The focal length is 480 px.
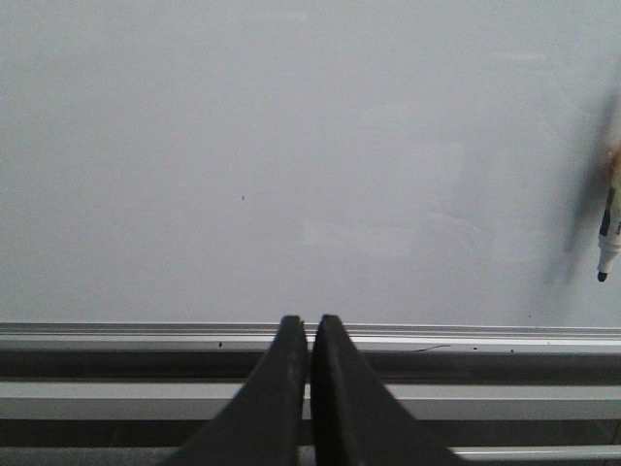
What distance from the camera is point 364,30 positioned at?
24.0cm

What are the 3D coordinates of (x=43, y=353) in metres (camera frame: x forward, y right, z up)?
(0.303, -0.168, -0.088)

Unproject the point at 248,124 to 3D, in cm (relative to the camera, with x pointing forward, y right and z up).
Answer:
(25.4, -3.3, 4.7)

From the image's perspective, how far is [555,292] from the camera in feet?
0.989

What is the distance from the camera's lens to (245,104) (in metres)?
0.250

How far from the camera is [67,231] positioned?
272 millimetres

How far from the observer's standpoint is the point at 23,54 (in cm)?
23.7

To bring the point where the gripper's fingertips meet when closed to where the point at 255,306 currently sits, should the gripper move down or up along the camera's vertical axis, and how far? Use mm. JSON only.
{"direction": "down", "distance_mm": 24}

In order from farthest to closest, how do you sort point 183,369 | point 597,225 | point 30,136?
point 183,369, point 597,225, point 30,136

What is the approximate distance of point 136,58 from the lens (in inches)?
9.44

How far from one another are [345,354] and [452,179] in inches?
7.87

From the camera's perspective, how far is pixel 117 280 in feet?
0.932

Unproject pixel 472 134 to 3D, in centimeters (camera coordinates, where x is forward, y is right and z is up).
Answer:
(26.2, 8.8, 4.3)

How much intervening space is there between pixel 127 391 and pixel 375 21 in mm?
270

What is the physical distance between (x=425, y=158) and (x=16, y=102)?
0.706 ft

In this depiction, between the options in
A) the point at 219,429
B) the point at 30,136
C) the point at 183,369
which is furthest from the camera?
the point at 183,369

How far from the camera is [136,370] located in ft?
1.034

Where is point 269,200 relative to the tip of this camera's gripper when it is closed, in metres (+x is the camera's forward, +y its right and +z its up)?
(0.154, -0.023, 0.041)

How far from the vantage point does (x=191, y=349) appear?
0.992 ft

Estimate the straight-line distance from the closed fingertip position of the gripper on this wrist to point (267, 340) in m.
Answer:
0.193

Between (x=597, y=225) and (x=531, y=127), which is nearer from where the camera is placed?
(x=531, y=127)

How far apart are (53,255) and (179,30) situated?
14.7cm

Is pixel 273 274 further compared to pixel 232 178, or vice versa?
pixel 273 274

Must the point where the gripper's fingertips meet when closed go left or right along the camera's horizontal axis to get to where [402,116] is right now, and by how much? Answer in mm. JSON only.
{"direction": "right", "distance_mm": 49}

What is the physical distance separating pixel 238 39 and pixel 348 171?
0.089 meters

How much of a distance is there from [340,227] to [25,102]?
6.99 inches

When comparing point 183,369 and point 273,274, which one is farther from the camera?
point 183,369
